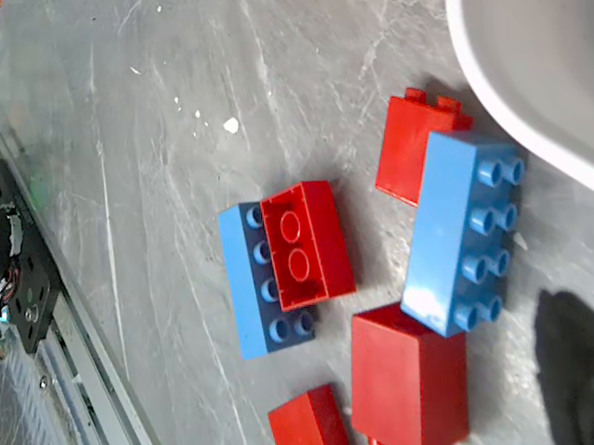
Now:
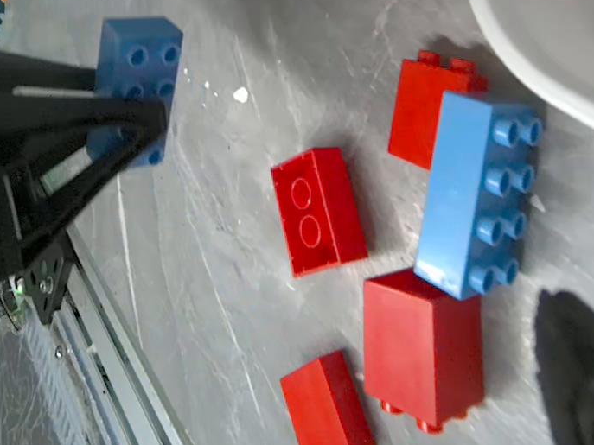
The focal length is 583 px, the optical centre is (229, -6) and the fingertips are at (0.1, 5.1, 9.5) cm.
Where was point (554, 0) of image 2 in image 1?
[533, 43]
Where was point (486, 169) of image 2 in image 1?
[470, 208]
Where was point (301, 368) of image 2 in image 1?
[289, 402]
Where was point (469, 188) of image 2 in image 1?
[454, 226]
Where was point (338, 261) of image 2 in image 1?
[326, 295]
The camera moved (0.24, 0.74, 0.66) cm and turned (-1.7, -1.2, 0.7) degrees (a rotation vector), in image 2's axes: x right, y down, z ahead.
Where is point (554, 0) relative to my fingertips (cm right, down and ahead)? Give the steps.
Match in image 1: (533, 43)
Lens distortion: small, but non-square pixels can throw off triangulation
Depth ≈ 18.0 cm
Right of the camera = (x - centre x) * depth / focal length = (554 - 229) * 18.0 / 583 = 10.0 cm
Down from the camera = (y - centre y) * depth / focal length = (0 - (-6)) * 18.0 / 583 = 0.2 cm
Offset = (right, down, depth) - fingertips = (10.0, 0.2, 18.0) - (0.1, 5.1, 9.5) = (9.9, -4.9, 8.5) cm
If I closed now, would that point be between the fingertips? no
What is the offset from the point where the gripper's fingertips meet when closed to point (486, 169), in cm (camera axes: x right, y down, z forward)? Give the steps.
Match in image 1: (470, 208)
Lens distortion: small, but non-square pixels can throw off triangulation
Depth ≈ 20.0 cm
Right of the camera ≈ 8.8 cm
Down from the camera ≈ 5.6 cm
Offset = (right, down, depth) - fingertips = (8.8, 5.6, 20.0) - (0.1, 5.1, 9.5) = (8.7, 0.5, 10.5) cm
If I closed now, would that point be between the fingertips? no
